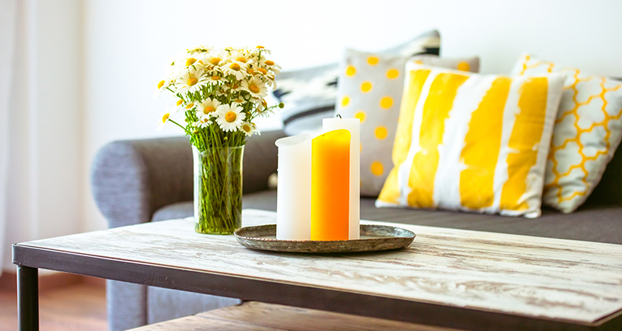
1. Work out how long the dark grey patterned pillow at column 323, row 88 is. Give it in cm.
56
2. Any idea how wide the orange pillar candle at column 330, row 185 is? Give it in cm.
7
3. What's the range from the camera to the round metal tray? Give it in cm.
154
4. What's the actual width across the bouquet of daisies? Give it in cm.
25
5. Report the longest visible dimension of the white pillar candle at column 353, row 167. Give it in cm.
21
